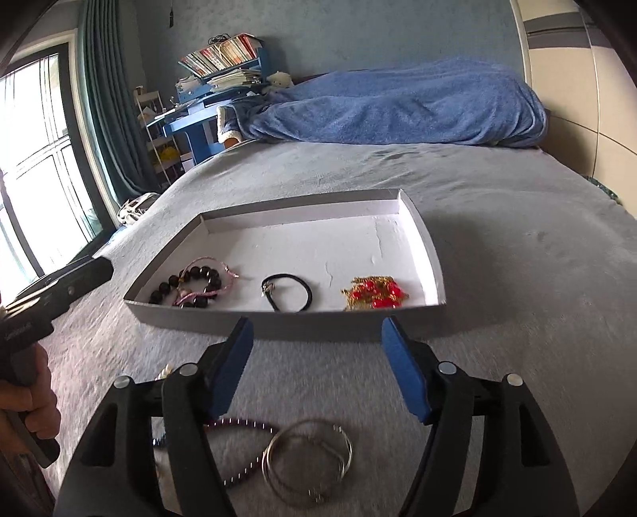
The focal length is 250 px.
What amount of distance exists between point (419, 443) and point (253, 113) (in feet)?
3.896

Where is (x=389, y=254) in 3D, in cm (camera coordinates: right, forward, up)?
(7.5, 24.2, 0.7)

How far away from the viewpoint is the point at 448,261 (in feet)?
0.732

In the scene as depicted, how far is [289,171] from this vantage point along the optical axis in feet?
1.837

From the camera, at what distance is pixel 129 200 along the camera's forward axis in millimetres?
1462

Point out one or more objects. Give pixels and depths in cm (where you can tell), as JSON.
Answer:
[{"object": "blue blanket", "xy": [398, 107], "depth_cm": 73.8}, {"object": "purple bead strand", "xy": [240, 423]}, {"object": "red-and-gold chain", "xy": [376, 292]}, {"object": "pink cord", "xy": [191, 286]}, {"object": "shallow grey-and-white tray", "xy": [422, 239], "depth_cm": 20.9}]

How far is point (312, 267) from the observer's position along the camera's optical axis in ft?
0.814

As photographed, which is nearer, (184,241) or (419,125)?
(184,241)

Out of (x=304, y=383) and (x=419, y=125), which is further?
(x=419, y=125)

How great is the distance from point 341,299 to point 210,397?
5.97 inches

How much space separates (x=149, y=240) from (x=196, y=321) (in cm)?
31.0

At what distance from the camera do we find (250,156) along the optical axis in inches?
31.62

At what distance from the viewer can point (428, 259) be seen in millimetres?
189

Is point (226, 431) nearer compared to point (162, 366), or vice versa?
point (226, 431)

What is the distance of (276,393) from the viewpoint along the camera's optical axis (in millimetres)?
146

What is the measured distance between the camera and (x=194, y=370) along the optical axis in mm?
70

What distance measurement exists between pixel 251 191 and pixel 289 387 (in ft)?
1.416

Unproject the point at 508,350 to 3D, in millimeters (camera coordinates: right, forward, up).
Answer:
(143, 131, -66)
